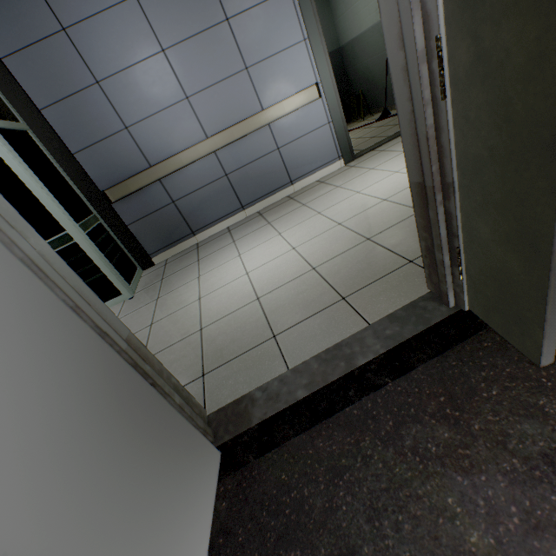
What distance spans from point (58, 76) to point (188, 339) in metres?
3.26

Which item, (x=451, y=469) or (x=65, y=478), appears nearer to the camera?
(x=65, y=478)

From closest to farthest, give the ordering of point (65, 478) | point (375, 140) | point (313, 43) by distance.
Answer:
point (65, 478), point (313, 43), point (375, 140)

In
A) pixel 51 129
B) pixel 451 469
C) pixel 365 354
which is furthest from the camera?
pixel 51 129

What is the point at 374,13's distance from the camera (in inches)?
213

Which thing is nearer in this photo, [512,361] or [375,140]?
[512,361]

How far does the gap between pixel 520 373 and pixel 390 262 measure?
968 mm

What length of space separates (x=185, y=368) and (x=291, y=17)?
13.4 feet

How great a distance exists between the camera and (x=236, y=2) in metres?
3.13

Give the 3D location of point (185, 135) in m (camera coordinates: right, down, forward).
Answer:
(-1.17, -1.81, 3.53)

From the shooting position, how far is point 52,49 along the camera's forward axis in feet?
9.52

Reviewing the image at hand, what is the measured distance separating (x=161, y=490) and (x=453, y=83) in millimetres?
1556

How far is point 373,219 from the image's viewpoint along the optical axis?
2.46 m

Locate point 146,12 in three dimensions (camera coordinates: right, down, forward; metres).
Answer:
(-1.41, -2.84, 2.97)

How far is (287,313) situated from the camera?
188 cm

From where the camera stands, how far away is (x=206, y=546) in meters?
0.97

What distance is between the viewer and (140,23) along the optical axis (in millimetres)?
2996

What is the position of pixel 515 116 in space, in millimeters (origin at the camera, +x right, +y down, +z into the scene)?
(598, -405, 699)

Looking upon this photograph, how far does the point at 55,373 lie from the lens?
71 centimetres

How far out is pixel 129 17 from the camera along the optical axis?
2.96 m

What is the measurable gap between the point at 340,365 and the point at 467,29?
1.28m

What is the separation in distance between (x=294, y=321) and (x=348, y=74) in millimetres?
7759

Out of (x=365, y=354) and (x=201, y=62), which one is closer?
(x=365, y=354)
